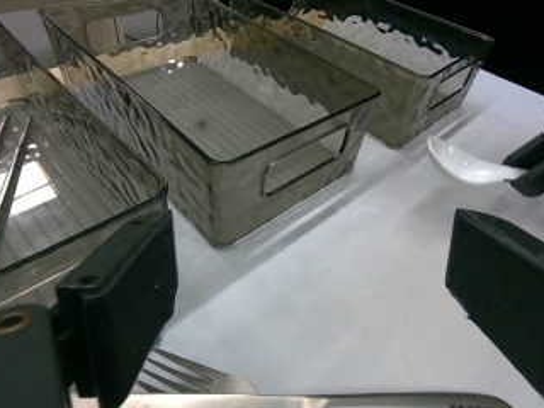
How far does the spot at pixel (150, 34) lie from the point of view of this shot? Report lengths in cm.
40.2 cm
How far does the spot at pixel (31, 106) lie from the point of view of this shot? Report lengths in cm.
34.2 cm
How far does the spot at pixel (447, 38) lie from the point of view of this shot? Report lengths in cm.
40.9 cm
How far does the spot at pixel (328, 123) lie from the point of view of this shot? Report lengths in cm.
24.3 cm
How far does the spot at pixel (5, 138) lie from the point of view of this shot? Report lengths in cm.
31.0 cm
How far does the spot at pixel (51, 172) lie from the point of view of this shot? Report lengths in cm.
28.7 cm
